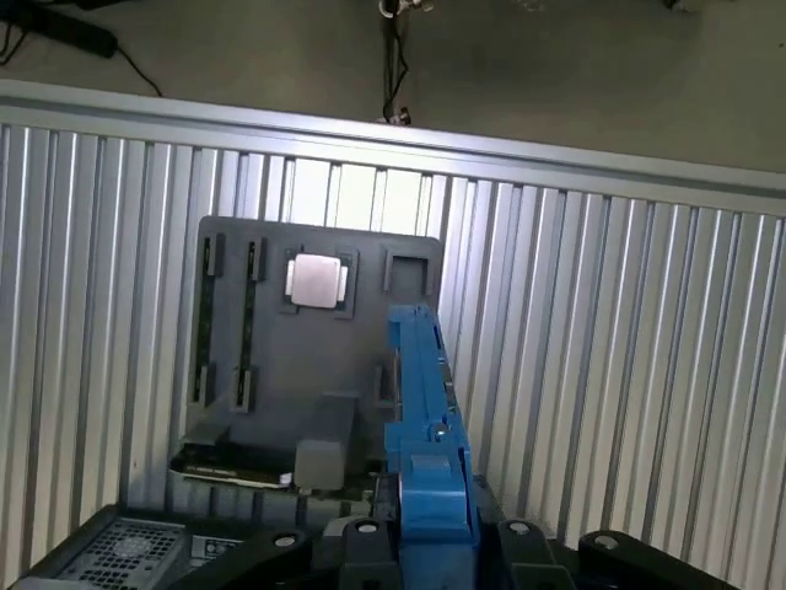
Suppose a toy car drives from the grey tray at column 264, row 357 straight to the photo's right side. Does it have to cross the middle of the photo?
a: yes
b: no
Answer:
a
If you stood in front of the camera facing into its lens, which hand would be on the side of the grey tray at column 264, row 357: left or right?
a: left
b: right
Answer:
b
